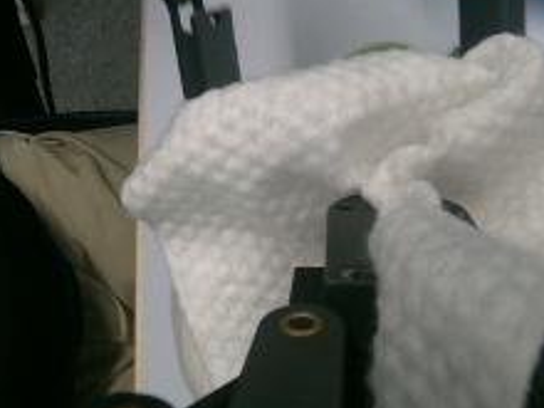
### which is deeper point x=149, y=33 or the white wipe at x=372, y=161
Point x=149, y=33.

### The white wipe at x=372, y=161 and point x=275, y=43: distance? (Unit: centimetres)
24.1 centimetres.

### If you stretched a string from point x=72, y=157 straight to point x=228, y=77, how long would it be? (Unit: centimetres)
31.4 centimetres.

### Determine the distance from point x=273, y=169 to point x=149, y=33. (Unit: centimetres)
26.3 centimetres.

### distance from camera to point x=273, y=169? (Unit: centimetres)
9.5 centimetres.

